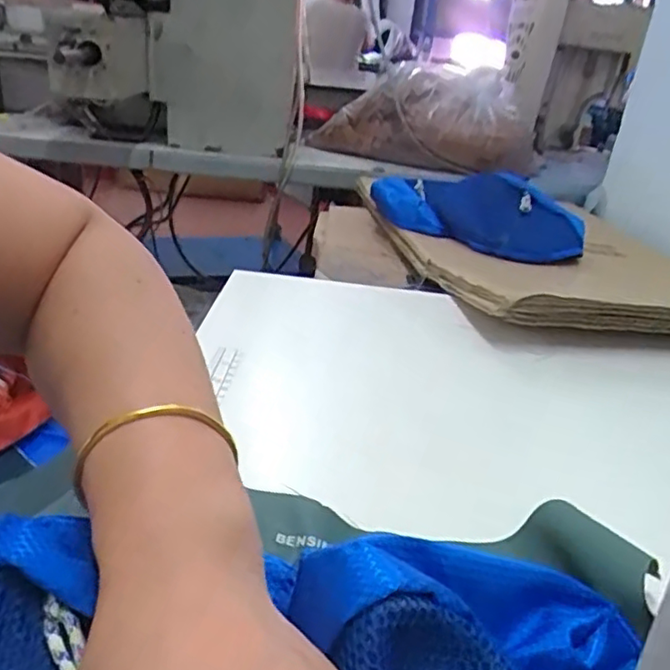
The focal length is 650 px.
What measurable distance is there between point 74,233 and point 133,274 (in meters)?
0.03

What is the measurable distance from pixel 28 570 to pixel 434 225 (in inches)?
27.28

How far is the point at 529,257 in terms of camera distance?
80.5 cm

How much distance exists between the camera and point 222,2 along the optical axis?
3.866 feet

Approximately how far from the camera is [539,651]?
0.25 m

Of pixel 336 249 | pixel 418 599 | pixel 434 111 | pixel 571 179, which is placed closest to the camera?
pixel 418 599

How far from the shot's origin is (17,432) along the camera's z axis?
769mm

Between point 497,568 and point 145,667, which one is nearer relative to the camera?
point 145,667

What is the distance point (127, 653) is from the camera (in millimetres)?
175

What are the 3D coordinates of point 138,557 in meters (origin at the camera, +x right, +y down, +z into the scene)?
(-0.061, 0.070, 0.202)

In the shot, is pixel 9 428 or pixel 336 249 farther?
pixel 336 249

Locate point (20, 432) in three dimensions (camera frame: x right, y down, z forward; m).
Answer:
(-0.375, 0.117, 0.771)

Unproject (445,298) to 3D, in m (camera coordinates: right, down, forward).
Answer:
(0.110, -0.036, 0.645)

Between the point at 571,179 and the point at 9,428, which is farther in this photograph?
the point at 571,179

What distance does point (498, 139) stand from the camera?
1.23 metres

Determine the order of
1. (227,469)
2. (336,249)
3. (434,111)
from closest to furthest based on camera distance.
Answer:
(227,469)
(336,249)
(434,111)

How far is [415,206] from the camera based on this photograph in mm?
856

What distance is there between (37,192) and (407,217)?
64.2 cm

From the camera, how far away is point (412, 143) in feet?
3.93

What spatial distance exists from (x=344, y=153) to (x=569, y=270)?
65.0 centimetres

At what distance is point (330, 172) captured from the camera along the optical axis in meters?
1.27

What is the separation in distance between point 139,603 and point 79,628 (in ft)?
0.21

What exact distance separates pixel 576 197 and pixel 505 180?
618 millimetres
